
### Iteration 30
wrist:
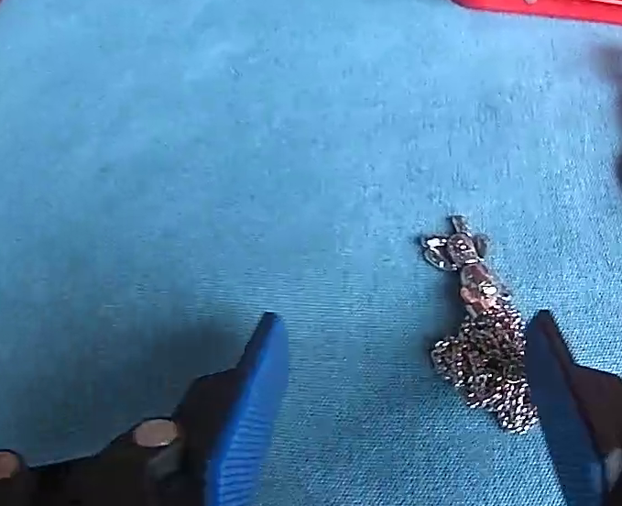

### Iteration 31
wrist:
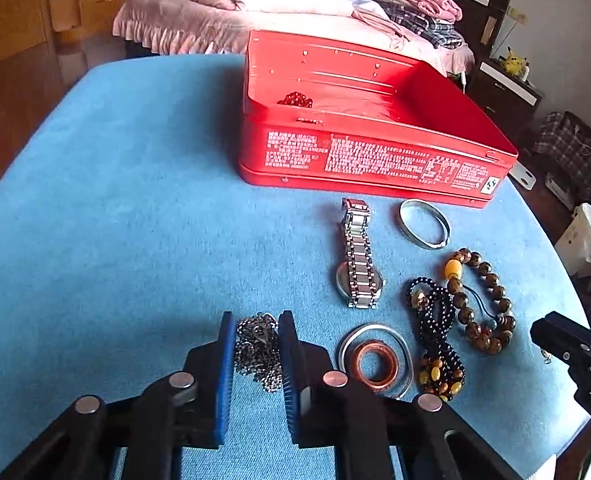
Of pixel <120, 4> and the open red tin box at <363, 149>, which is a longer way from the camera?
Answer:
Pixel <120, 4>.
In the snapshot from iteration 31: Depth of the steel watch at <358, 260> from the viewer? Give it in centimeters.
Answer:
19.2 centimeters.
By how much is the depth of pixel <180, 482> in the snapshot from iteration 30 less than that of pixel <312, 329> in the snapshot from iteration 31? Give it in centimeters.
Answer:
9.2 centimeters.
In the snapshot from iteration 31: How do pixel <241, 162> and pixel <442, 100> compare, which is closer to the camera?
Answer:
Pixel <241, 162>.
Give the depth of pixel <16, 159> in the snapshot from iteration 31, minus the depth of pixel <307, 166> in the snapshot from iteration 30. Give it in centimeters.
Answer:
3.7 centimeters.
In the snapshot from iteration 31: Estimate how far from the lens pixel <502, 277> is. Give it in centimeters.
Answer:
22.0 centimeters.
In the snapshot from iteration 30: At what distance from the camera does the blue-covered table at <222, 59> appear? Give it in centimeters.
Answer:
20.2 centimeters.
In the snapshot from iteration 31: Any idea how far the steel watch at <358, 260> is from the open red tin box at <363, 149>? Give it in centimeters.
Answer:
8.0 centimeters.
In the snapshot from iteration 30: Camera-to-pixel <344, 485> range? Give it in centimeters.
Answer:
12.4 centimeters.
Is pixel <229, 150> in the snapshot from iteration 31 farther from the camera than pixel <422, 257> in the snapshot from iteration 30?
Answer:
Yes.
